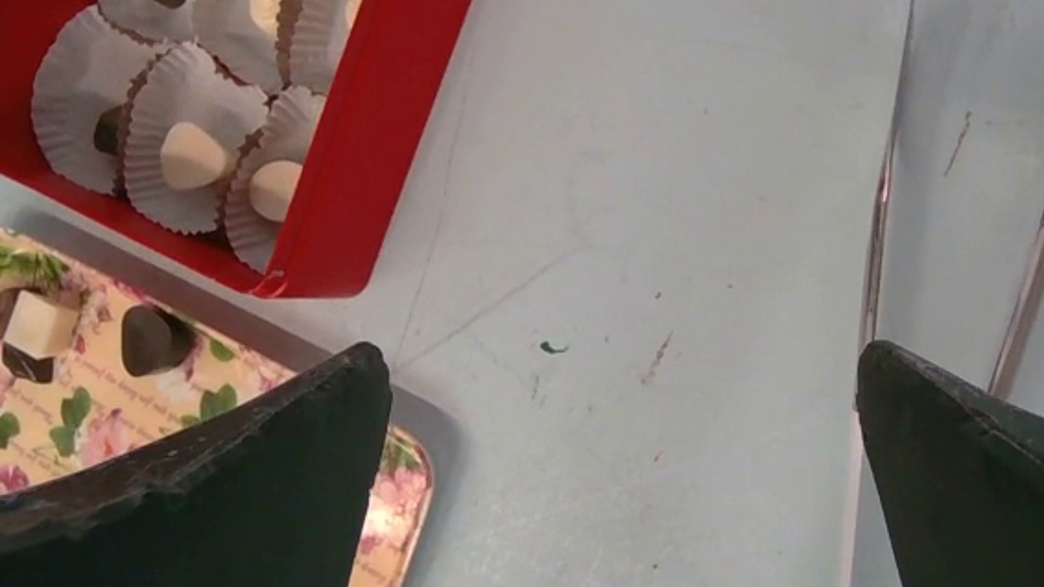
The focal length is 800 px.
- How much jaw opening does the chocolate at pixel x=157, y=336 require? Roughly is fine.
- 0.03 m.
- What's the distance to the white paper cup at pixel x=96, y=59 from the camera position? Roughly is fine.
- 0.40 m.
